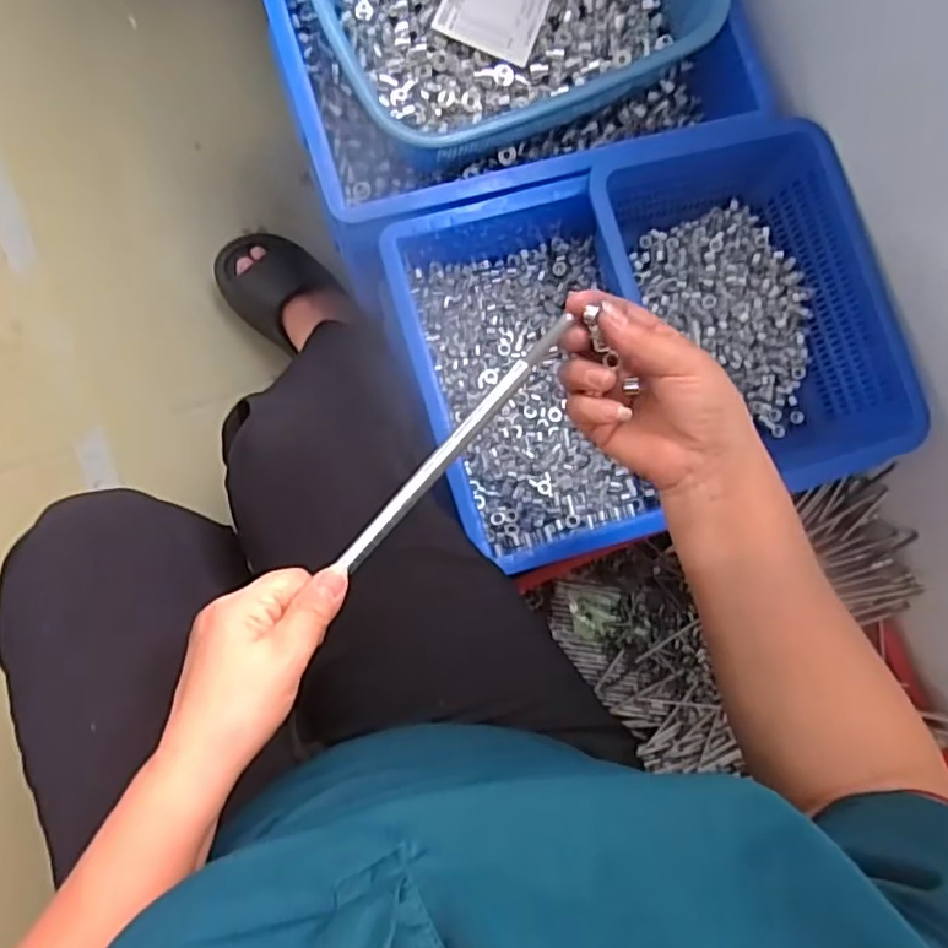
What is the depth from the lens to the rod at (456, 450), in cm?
40.2
